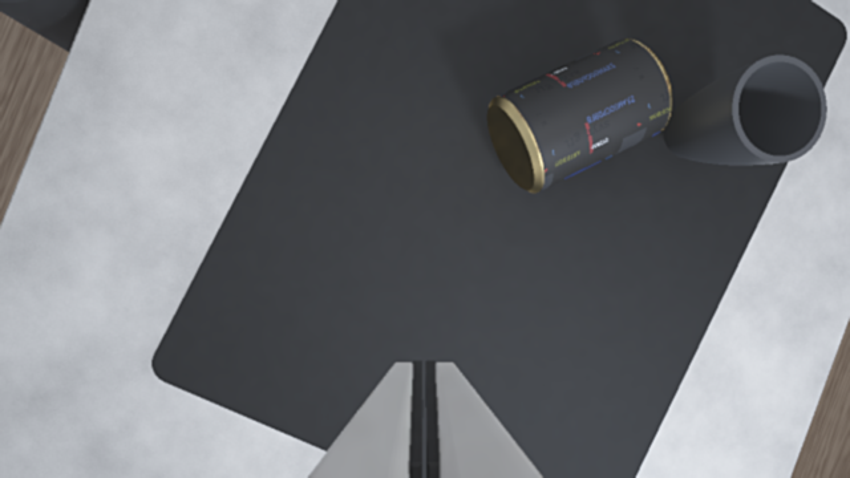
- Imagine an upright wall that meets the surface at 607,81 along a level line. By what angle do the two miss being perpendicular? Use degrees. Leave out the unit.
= 20
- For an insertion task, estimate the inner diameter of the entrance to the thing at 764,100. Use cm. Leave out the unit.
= 6.1
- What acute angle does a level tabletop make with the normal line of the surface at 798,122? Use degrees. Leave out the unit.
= 3
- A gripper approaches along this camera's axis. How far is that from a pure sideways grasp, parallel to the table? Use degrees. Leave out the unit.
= 81
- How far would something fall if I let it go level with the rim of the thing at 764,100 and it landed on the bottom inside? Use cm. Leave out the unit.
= 8.7
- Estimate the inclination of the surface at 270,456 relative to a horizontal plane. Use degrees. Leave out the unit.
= 0
